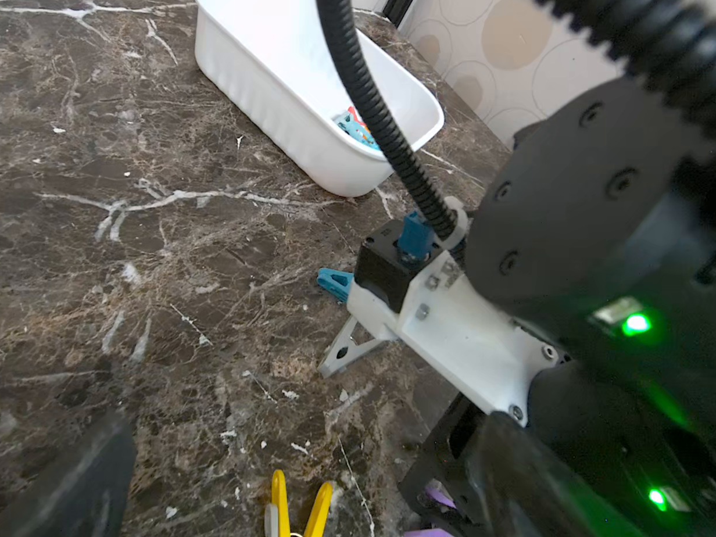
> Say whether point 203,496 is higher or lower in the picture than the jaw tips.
In the picture, point 203,496 appears lower than the jaw tips.
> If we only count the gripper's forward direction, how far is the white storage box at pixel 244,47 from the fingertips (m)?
I'd say 0.281 m.
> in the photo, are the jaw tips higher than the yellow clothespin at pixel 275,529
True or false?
True.
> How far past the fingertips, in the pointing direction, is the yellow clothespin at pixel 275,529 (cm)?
I'd say 3.8 cm.
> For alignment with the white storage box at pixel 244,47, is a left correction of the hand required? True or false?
True
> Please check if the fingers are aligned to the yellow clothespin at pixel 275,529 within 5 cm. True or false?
False
